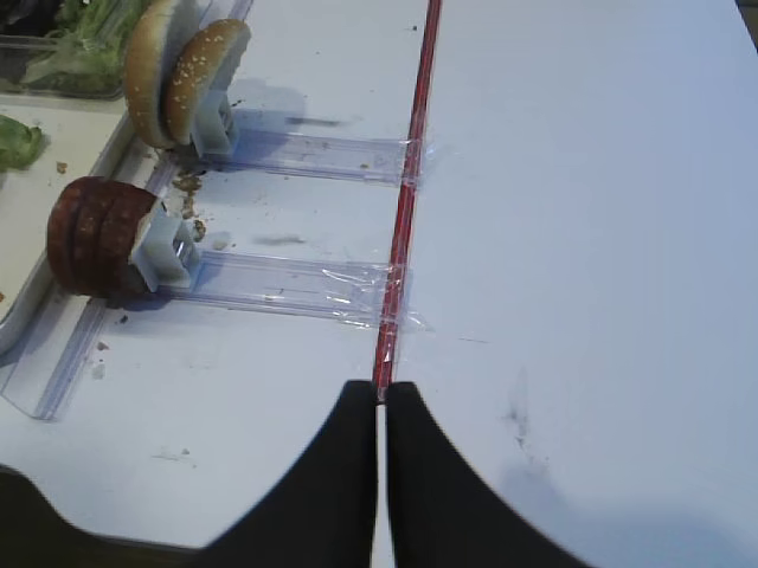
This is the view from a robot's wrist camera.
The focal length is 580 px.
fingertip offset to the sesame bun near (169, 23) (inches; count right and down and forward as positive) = [-5, -3, +10]
